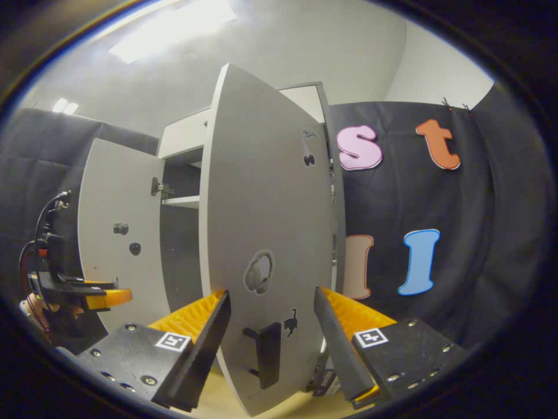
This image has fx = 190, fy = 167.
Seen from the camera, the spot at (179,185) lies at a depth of 0.561 m.
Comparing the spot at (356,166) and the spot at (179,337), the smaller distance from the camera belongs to the spot at (179,337).
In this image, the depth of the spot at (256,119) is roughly 0.192 m.
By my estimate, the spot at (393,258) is 0.517 m from the camera.
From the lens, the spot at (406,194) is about 0.528 m away.
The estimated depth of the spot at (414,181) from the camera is 0.523 m.
